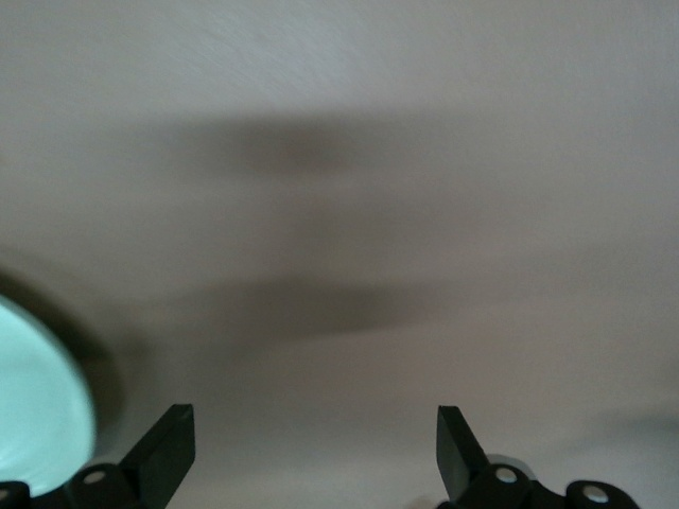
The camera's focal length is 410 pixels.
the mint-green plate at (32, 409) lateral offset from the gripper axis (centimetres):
17.8 to the left
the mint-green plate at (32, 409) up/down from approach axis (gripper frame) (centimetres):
3.7 down
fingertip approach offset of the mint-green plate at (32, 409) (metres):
0.080
